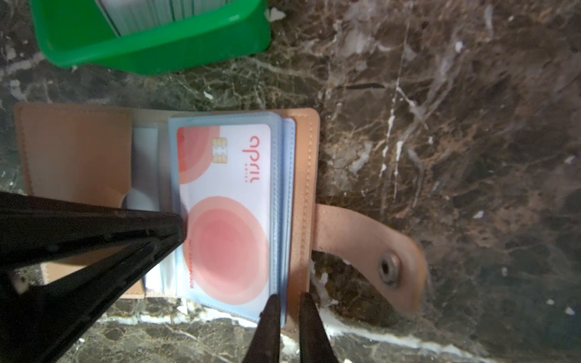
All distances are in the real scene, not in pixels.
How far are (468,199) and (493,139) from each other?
0.026 meters

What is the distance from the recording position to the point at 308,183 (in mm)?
93

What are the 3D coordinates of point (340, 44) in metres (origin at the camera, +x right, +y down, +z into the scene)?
(0.025, -0.063, 0.097)

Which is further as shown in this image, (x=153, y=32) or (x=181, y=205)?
(x=181, y=205)

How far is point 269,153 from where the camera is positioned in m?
0.084

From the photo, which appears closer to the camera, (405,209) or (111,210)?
(111,210)

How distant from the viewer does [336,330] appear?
11.2 cm

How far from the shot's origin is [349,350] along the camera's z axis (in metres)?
0.111

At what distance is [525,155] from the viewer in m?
0.087

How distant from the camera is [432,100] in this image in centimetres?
9.2

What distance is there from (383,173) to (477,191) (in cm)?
4.1

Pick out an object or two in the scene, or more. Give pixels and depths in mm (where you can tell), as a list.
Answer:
- card holder (306, 163): 92 mm
- green tray (157, 47): 76 mm
- snap strap (371, 248)

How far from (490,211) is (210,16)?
0.136 metres

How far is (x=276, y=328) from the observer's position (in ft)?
0.237

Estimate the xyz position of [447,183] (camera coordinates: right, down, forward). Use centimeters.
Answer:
(7.4, -0.1, 9.4)

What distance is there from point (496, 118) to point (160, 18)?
0.141m

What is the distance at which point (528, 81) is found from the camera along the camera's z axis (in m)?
0.084
